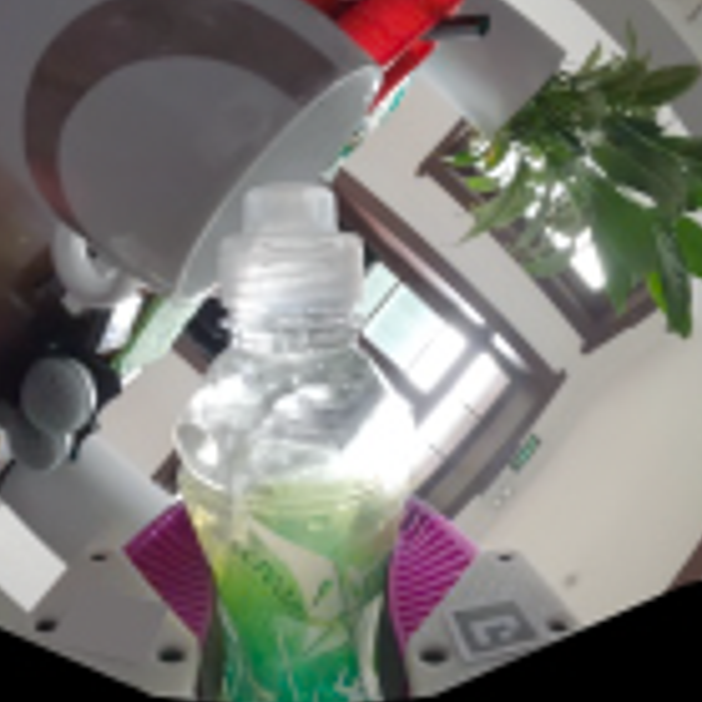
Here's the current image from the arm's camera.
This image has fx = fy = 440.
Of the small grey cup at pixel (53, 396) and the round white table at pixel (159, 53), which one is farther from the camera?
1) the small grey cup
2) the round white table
1
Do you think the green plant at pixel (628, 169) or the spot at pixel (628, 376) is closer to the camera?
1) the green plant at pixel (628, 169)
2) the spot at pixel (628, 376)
1
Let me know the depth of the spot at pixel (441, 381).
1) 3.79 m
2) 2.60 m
1
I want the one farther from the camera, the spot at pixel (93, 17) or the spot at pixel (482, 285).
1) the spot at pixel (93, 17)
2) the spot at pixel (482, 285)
2
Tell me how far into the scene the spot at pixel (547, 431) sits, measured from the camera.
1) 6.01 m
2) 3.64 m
2
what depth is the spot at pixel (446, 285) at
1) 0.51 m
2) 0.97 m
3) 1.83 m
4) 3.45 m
4
